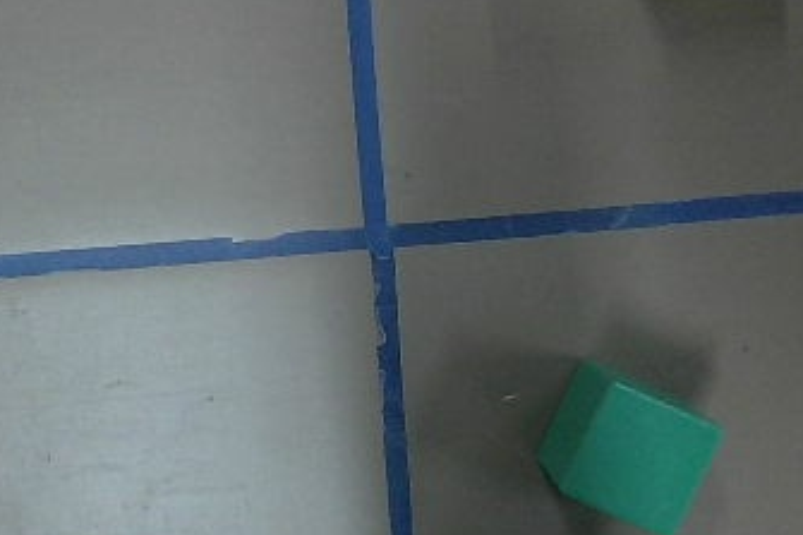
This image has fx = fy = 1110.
> Starting from the middle of the photo, should the arm slide left or right to avoid the green cube at pixel [622, 447]?
[A] left [B] right
[A] left
> If this photo were rotated 180 degrees, would the green cube at pixel [622, 447] end up left of centre?
[A] no [B] yes
[B] yes
